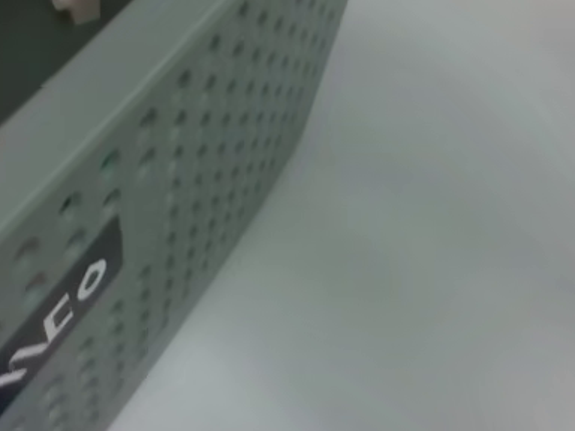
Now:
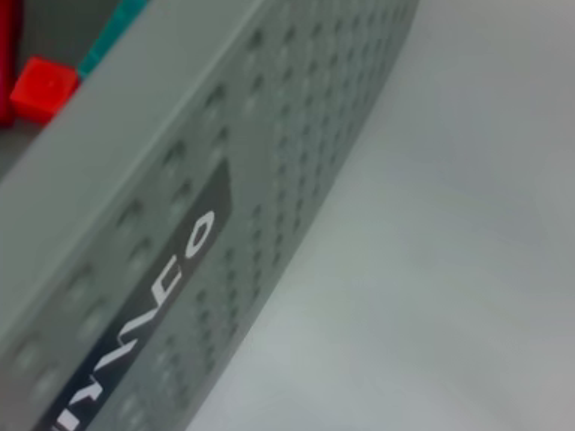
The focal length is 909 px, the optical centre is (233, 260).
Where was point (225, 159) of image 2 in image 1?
[117, 217]
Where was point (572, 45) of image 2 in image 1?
[443, 160]
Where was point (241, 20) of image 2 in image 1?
[129, 95]
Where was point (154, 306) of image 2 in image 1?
[45, 340]
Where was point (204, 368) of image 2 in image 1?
[90, 417]
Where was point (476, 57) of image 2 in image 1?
[360, 163]
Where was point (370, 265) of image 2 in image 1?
[254, 339]
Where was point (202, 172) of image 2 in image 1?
[96, 225]
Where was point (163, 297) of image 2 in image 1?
[54, 333]
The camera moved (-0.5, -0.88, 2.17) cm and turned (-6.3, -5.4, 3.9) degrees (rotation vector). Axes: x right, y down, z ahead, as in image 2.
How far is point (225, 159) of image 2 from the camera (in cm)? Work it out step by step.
Same point in image 1: (117, 217)
Lens distortion: small
Without the rotation = (117, 217) rotated by (6.3, 5.4, -3.9) degrees = (196, 122)
Shift in y = 122 − 159 = -37 px
Pixels from centre = 122 − 260 = -138 px
Depth = (focal length × move down − pixels from centre × move ahead) / shift = (909 × (-0.88) − (-138) × 2.17) / (-37) = (-799.92 − (-299.46)) / (-37) = -500.46 / (-37) = 13.5 cm
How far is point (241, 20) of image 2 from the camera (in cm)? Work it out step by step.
Same point in image 1: (129, 95)
Lens distortion: small
Without the rotation = (129, 95) rotated by (6.3, 5.4, -3.9) degrees = (199, -4)
Shift in x = 199 − 241 = -42 px
Pixels from centre = 199 − 233 = -34 px
Depth = (focal length × move right − pixels from centre × move ahead) / shift = (909 × (-0.5) − (-34) × 2.17) / (-42) = (-454.5 − (-73.78)) / (-42) = -380.72 / (-42) = 9.1 cm
